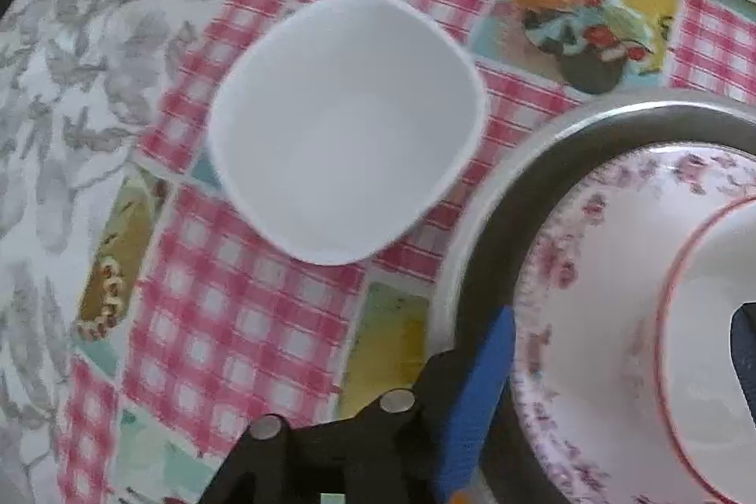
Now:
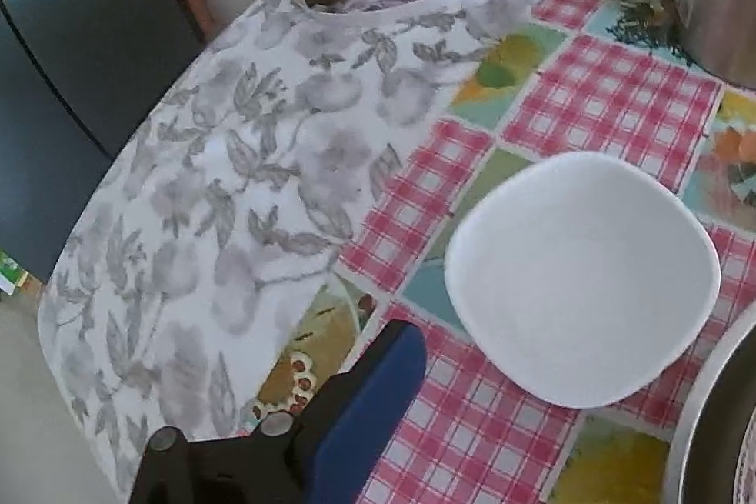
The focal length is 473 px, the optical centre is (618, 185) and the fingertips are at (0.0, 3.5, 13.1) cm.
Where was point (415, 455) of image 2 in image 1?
[213, 348]
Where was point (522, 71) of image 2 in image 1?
out of view
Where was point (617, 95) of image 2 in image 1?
out of view
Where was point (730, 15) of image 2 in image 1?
out of view
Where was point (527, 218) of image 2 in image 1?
[289, 68]
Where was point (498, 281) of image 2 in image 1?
[256, 137]
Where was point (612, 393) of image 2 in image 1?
[362, 246]
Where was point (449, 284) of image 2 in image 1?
[211, 145]
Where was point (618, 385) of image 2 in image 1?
[369, 236]
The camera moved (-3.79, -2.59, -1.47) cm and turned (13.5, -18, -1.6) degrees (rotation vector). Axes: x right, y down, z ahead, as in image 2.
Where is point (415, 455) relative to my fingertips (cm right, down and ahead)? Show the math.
Same point in image 1: (213, 348)
Lens distortion: too large to triangulate
Depth ≈ 20.0 cm
Right of the camera ≈ -10.5 cm
Down from the camera ≈ 14.0 cm
From the fingertips = (right, down, depth) - fingertips = (-10.5, 14.0, 20.0) - (0.0, 3.5, 13.1) = (-10.5, 10.5, 6.9) cm
Would closing now pinch that exact spot? no
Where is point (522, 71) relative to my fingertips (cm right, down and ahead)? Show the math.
Same point in image 1: out of view, so can't triangulate
Depth ≈ 34.0 cm
Right of the camera ≈ -7.1 cm
Down from the camera ≈ -8.5 cm
From the fingertips = (right, down, depth) - fingertips = (-7.1, -8.5, 34.0) - (0.0, 3.5, 13.1) = (-7.1, -12.0, 20.9) cm
Would closing now pinch that exact spot? no
